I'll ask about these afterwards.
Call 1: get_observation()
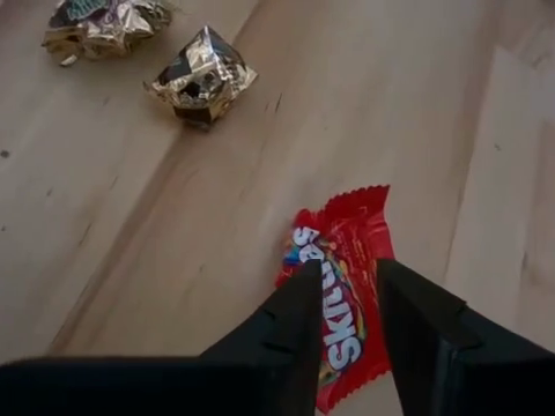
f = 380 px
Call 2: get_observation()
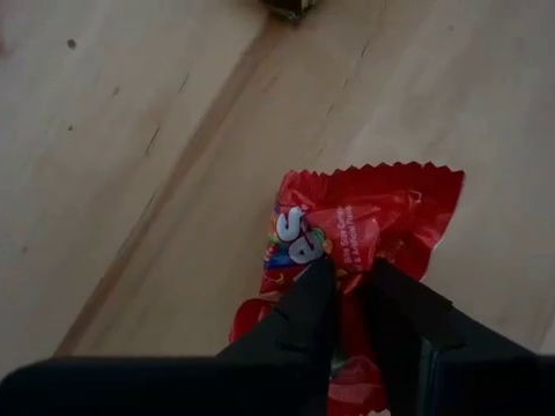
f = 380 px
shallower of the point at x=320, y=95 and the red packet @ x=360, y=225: the red packet @ x=360, y=225
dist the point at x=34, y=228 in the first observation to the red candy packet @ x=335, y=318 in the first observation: 0.110m
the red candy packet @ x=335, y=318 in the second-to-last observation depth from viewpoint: 0.136m
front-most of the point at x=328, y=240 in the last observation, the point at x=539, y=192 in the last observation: the point at x=328, y=240 in the last observation
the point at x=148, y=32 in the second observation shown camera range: 0.123m
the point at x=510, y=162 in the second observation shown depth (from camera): 0.126m
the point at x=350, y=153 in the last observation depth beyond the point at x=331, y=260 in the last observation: 0.024m
